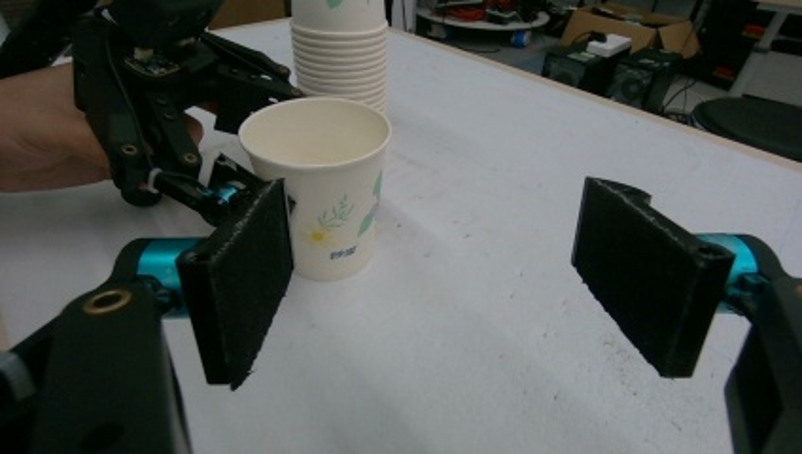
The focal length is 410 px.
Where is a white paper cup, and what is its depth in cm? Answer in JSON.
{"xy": [313, 139], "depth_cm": 22.9}
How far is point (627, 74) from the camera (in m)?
1.561
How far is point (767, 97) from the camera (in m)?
1.423
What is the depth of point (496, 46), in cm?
278.9
